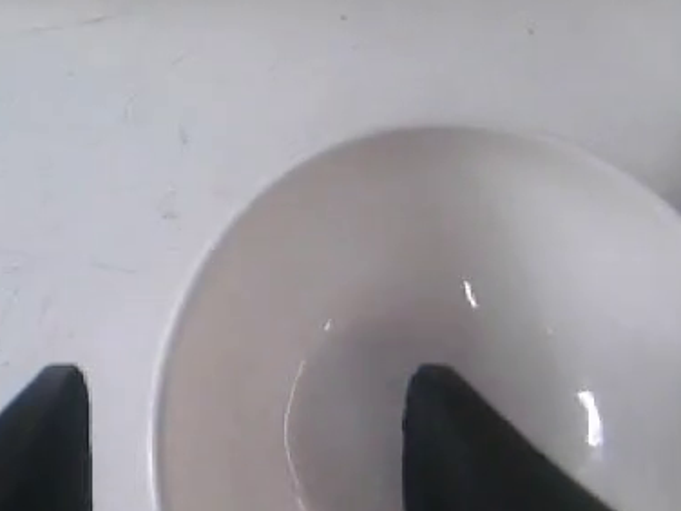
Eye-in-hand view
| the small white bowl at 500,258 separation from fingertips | 3.8 inches |
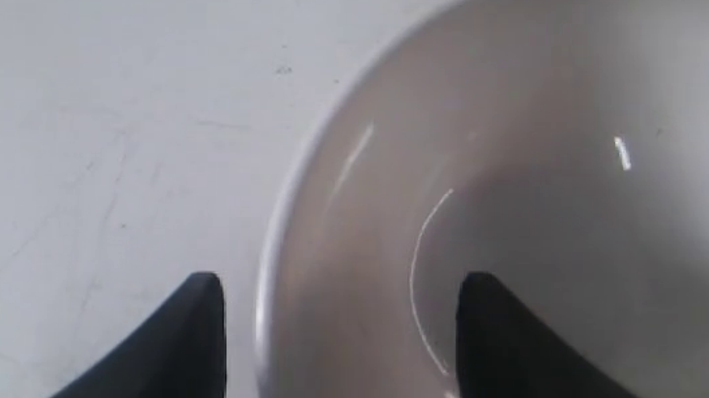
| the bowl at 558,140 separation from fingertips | 2.5 inches |
